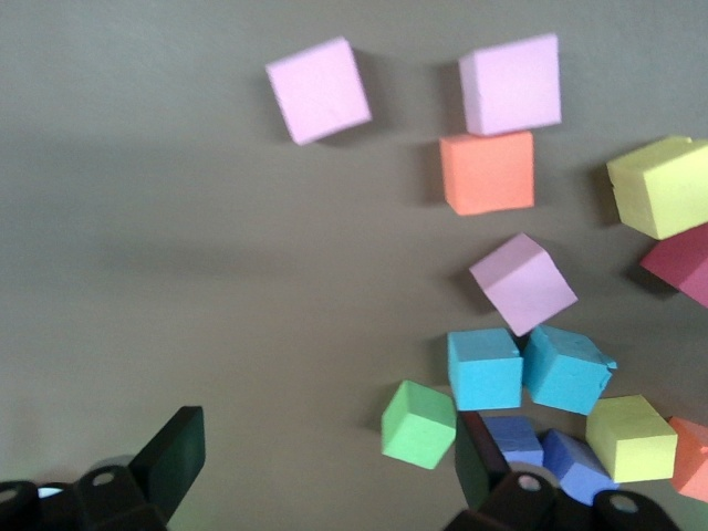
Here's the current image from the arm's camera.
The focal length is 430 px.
- Need the left-right offset of the green block wrt the fingertips.
- 76 mm right.
- How much further along its pointing direction must the tool tip go to reach the level of the green block?
- ~270 mm.
